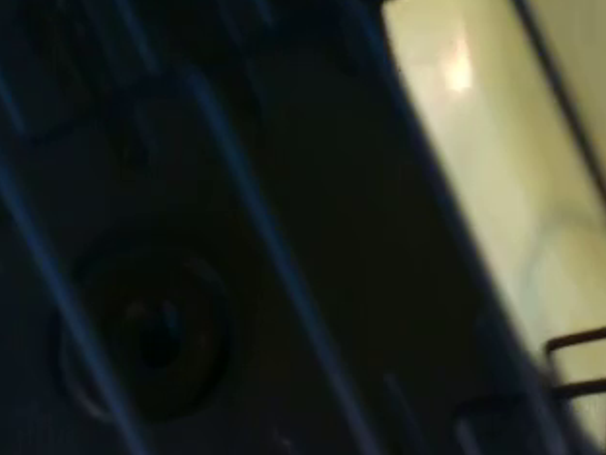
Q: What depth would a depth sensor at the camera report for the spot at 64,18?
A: 26.8 centimetres
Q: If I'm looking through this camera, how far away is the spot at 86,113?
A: 26.8 centimetres
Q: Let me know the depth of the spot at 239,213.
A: 28.3 centimetres
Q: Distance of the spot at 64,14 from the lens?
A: 26.8 centimetres
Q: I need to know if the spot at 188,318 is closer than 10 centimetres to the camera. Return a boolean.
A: false
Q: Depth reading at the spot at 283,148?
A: 29.0 centimetres
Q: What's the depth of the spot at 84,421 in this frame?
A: 26.2 centimetres
